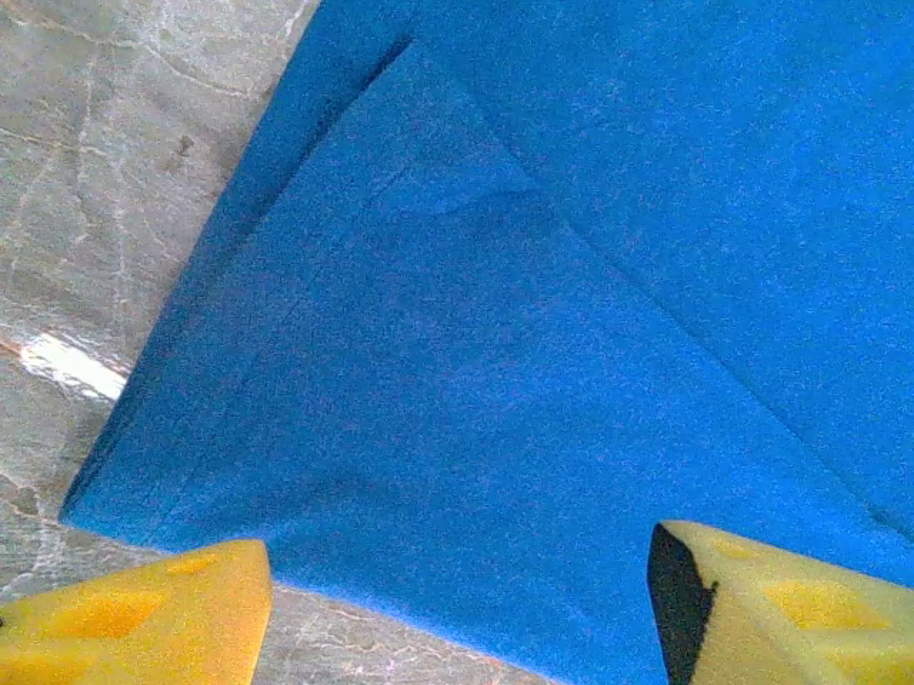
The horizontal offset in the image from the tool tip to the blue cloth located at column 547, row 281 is 2.4 centimeters to the right.
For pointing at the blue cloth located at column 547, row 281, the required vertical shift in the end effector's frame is up.
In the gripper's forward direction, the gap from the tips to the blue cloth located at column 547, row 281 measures 7.7 centimeters.
